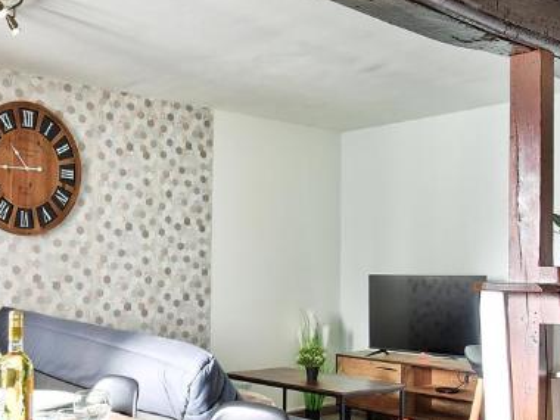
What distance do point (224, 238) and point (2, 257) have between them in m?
1.91

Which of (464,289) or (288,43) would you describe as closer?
(288,43)

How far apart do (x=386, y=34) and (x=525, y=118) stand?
43.0 inches

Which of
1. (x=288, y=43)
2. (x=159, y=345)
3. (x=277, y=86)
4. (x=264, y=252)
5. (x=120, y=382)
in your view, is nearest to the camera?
(x=120, y=382)

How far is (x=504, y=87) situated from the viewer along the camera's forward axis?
18.2 feet

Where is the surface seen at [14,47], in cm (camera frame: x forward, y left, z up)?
(428, 147, 89)

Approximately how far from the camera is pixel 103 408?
5.06 feet

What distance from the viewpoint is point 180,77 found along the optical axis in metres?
5.03

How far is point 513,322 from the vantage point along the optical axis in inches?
136

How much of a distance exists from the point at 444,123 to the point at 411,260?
104 cm

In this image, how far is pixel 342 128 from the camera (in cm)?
686

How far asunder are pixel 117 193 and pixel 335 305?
7.74ft

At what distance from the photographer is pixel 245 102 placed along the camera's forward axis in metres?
5.81

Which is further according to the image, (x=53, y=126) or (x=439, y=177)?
(x=439, y=177)

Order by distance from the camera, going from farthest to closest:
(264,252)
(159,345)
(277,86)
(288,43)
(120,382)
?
(264,252)
(277,86)
(288,43)
(159,345)
(120,382)

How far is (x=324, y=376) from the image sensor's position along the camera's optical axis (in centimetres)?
540

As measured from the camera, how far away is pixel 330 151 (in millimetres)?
6920

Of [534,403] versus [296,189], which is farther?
[296,189]

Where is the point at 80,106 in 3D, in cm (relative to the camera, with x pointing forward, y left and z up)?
(513, 132, 67)

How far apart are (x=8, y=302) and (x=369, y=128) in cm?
344

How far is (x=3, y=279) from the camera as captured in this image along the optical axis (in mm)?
4591

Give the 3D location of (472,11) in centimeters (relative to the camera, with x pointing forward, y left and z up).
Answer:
(312, -66, 70)

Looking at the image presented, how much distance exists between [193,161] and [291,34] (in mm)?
1756
